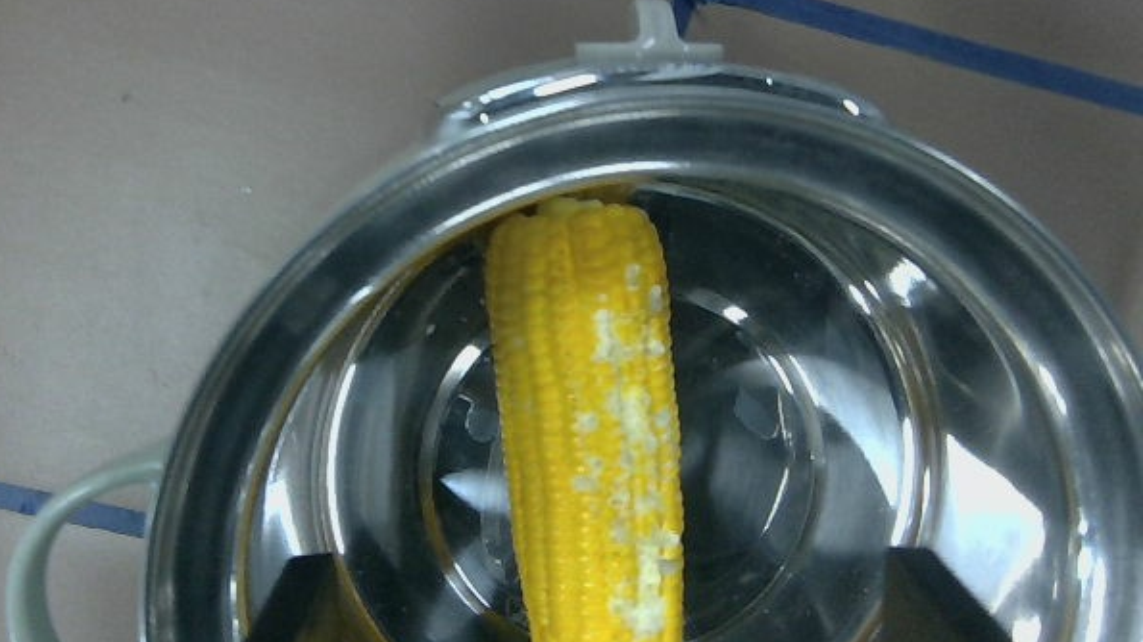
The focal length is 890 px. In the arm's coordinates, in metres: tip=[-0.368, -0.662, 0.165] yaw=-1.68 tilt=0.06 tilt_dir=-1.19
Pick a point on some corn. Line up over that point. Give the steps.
Corn: pixel (577, 291)
Where the gripper would land: (567, 445)
Error right in the picture ~ 0.004 m
Error up in the picture ~ 0.041 m
Picture right, in the arm's axes = (cos(yaw), sin(yaw)) = (cos(-1.68), sin(-1.68)) = (-0.109, -0.994)
Picture up, in the arm's axes = (-sin(yaw), cos(yaw)) = (0.994, -0.109)
Move = error right * picture right + error up * picture up = 0.004 * (-0.109, -0.994) + 0.041 * (0.994, -0.109) = (0.040, -0.008) m
New position = tip + move = (-0.368, -0.662) + (0.040, -0.008) = (-0.328, -0.670) m
Distance to move = sqrt(0.040**2 + (-0.008)**2) = 0.041 m
Lined up before the move (within 0.02 m)? 0.041 >= 0.02, so no
